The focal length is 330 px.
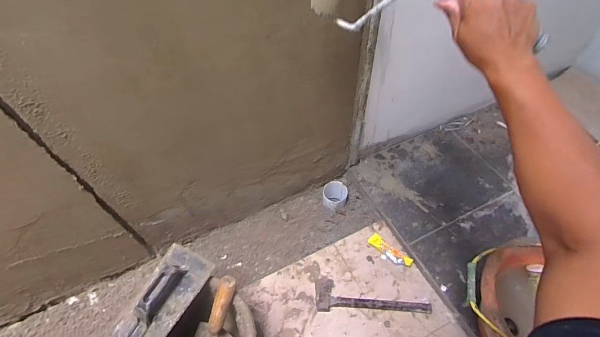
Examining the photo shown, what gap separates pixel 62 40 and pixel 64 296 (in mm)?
727

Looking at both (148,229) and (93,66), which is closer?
(93,66)

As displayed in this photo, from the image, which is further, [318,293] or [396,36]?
[318,293]

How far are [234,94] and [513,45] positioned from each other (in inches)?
18.36

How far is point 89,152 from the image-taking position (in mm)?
597

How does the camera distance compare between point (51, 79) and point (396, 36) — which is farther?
point (396, 36)

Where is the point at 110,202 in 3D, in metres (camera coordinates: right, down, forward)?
(-0.406, 0.073, 0.700)

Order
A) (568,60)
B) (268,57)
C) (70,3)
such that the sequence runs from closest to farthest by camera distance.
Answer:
(70,3)
(268,57)
(568,60)

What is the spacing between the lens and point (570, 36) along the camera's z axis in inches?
48.74

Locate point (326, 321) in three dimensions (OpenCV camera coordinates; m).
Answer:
(0.065, 0.369, 0.787)

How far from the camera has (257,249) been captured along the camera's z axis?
3.162 feet

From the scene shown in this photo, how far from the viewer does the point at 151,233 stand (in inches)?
33.11

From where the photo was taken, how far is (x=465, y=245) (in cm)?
86.9

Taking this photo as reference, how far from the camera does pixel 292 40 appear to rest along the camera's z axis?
61.3cm

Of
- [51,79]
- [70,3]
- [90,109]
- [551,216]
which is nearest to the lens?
[551,216]

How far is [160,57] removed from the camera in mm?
525

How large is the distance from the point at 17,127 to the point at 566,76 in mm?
1614

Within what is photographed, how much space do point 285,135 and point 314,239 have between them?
13.60 inches

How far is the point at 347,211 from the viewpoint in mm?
1014

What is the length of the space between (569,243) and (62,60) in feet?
2.186

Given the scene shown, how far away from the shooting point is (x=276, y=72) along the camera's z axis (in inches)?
25.78

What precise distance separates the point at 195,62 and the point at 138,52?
3.56 inches

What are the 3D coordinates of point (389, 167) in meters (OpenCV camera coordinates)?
(0.282, -0.003, 1.023)
